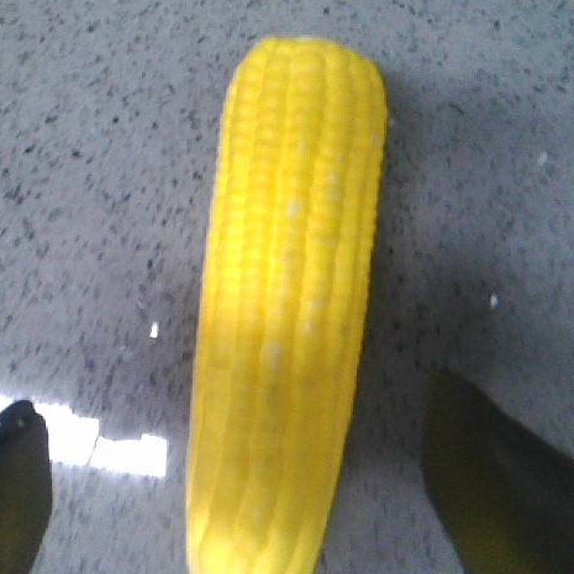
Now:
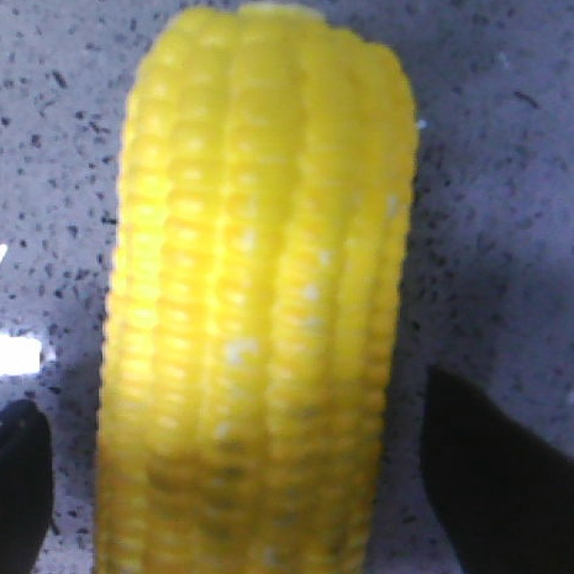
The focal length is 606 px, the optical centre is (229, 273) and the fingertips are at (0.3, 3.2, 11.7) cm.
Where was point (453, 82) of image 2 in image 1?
[411, 96]
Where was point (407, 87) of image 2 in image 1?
[380, 82]
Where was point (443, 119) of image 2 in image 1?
[405, 119]
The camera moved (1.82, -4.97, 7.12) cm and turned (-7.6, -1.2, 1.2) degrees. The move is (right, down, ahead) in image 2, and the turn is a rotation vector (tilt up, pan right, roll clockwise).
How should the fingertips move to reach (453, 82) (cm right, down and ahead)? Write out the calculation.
Match in image 1: (411, 96)
Lens distortion: small
Without the rotation = (411, 96) rotated by (7.6, 1.2, -1.2) degrees = (430, -1)
Parallax in y = -1 - 82 = -83 px
Pixels from centre = -1 - 273 = -274 px
Depth = (focal length · move down - pixels from centre · move ahead) / parallax = (606 · (-4.97) - (-274) · 7.12) / (-83) = (-3011.82 - (-1950.88)) / (-83) = -1060.94 / (-83) = 12.8 cm
Right of the camera = (x - centre x) · depth / focal length = (453 - 229) · 12.8 / 606 = 4.7 cm
Down from the camera = (y - centre y) · depth / focal length = (82 - 273) · 12.8 / 606 = -4.0 cm
Offset = (right, down, depth) - fingertips = (4.7, -4.0, 12.8) - (0.3, 3.2, 11.7) = (4.4, -7.2, 1.1) cm
Is that point where the fingertips would close? no
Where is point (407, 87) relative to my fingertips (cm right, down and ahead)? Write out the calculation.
Match in image 1: (380, 82)
Lens distortion: small
Without the rotation = (380, 82) rotated by (7.6, 1.2, -1.2) degrees = (397, -16)
Parallax in y = -16 - 87 = -103 px
Pixels from centre = -16 - 273 = -289 px
Depth = (focal length · move down - pixels from centre · move ahead) / parallax = (606 · (-4.97) - (-289) · 7.12) / (-103) = (-3011.82 - (-2057.68)) / (-103) = -954.14 / (-103) = 9.3 cm
Right of the camera = (x - centre x) · depth / focal length = (407 - 229) · 9.3 / 606 = 2.7 cm
Down from the camera = (y - centre y) · depth / focal length = (87 - 273) · 9.3 / 606 = -2.9 cm
Offset = (right, down, depth) - fingertips = (2.7, -2.9, 9.3) - (0.3, 3.2, 11.7) = (2.4, -6.1, -2.4) cm
Is that point where the fingertips would close? no
